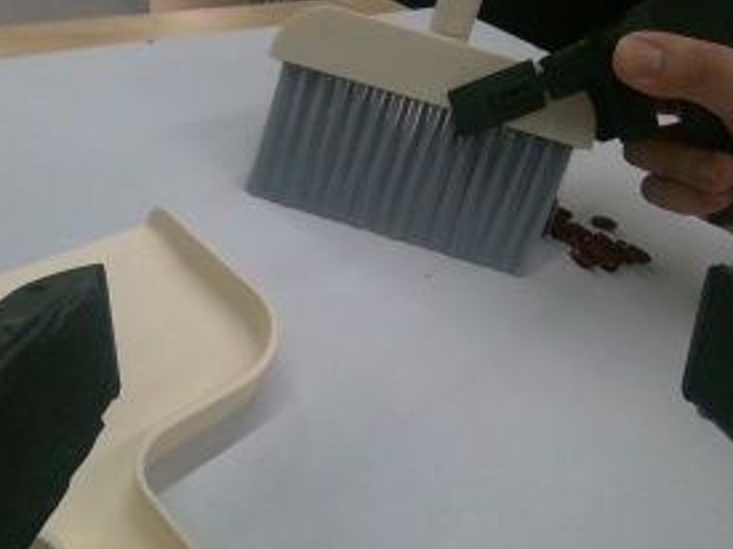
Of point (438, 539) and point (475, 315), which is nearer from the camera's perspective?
point (438, 539)

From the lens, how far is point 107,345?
8.3cm

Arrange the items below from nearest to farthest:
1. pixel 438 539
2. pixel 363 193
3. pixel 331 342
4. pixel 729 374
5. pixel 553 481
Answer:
pixel 729 374
pixel 438 539
pixel 553 481
pixel 331 342
pixel 363 193

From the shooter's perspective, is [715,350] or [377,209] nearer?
[715,350]

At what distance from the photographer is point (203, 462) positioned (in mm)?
178

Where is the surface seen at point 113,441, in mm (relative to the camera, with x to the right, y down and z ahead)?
(-78, 51, 174)

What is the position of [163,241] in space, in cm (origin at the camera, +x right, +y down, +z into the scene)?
(-8.6, -1.4, 24.1)

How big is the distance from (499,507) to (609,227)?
0.218 metres

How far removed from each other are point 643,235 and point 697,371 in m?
0.289

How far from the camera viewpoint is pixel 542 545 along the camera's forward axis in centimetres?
18.5

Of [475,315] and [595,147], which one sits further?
[595,147]

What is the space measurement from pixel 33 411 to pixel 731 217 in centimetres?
30.1

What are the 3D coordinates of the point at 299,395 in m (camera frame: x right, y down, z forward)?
(-0.024, 0.043, 0.206)

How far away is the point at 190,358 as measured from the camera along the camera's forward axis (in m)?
0.205

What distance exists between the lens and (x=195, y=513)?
0.165 meters

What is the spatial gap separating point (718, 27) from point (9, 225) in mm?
301

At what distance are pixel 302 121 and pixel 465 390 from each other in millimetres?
152

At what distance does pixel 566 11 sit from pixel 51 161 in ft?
3.449

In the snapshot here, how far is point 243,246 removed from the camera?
0.262m

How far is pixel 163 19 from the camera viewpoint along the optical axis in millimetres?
500

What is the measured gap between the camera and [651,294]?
312 mm

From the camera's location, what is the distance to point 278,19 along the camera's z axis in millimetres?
568

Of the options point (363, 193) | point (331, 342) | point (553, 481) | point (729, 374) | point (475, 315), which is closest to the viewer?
point (729, 374)
